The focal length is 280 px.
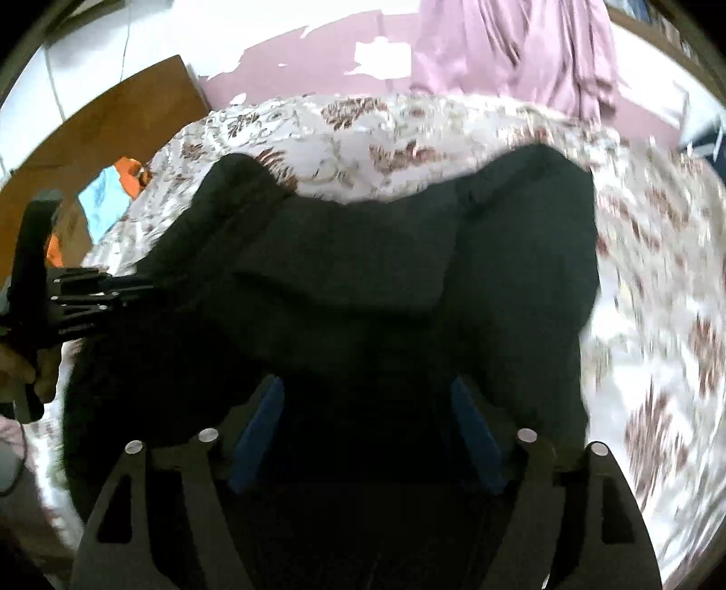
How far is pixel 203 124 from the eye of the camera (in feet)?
2.947

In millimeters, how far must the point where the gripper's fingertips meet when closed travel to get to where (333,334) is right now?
53

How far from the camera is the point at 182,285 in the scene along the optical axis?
0.233 metres

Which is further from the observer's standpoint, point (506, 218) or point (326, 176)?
point (326, 176)

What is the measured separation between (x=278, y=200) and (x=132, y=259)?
1.735 feet

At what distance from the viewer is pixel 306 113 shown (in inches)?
24.91

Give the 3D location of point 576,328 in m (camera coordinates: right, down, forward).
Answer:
(0.131, 0.014, 0.134)

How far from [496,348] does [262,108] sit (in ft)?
3.371

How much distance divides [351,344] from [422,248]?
8.5cm

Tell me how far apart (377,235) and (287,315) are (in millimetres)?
92

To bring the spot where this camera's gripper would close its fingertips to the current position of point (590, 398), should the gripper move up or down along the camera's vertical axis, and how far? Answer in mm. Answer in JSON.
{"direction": "down", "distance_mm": 39}

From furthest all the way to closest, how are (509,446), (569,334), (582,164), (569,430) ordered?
(582,164)
(569,334)
(569,430)
(509,446)

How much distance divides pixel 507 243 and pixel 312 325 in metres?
0.145

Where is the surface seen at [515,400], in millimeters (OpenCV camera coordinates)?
(77, 49, 121)

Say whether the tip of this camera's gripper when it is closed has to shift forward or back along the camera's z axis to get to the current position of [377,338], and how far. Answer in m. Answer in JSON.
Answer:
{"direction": "forward", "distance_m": 0.039}

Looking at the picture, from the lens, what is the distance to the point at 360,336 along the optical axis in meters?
0.171

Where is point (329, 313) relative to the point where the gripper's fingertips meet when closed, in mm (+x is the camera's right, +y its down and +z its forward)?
(-24, -31, 53)

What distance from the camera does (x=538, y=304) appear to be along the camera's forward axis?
145 mm

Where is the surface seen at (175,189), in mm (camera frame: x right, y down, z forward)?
(-568, -349, 640)

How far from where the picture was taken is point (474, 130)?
1.595 ft

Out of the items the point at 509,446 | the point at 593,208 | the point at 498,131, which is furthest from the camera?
the point at 498,131

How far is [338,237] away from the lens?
22.1cm

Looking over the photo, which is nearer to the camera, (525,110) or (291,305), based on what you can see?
(291,305)

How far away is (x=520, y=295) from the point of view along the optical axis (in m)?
0.151

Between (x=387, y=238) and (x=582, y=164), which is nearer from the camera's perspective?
(x=387, y=238)

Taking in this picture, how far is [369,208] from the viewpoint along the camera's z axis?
9.47 inches

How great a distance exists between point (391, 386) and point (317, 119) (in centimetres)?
72.9
